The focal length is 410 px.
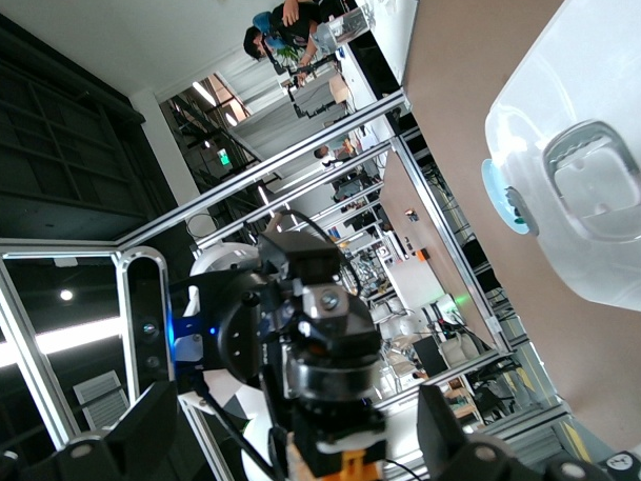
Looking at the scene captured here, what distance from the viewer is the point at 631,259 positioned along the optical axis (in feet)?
1.063

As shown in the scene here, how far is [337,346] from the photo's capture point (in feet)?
0.586

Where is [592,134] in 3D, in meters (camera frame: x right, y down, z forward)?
(0.202, -0.079, 0.298)

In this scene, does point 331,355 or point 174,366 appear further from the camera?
point 174,366

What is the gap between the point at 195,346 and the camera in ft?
1.057

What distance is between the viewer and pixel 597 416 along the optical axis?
104.0cm

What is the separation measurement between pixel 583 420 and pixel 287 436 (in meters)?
1.309

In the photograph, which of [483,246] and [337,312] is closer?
[337,312]

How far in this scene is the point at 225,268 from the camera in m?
0.376

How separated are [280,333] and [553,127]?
0.293 metres

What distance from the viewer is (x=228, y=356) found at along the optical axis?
299 millimetres

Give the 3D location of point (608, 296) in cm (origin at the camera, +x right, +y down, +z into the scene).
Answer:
(27.8, 5.4, 38.3)

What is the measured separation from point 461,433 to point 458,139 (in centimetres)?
102.5

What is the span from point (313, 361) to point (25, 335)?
1.049 meters

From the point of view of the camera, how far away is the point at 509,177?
1.571ft

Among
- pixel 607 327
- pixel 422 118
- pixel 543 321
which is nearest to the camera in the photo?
pixel 607 327

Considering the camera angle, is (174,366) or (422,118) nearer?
(174,366)

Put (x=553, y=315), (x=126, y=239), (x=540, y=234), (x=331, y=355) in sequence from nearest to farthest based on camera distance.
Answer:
(x=331, y=355)
(x=540, y=234)
(x=553, y=315)
(x=126, y=239)

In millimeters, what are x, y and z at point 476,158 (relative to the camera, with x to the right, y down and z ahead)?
(382, -201, 990)

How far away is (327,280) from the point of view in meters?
0.208

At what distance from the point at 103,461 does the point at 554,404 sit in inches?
62.33

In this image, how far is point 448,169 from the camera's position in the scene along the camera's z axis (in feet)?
4.115

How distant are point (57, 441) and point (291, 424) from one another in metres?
0.977
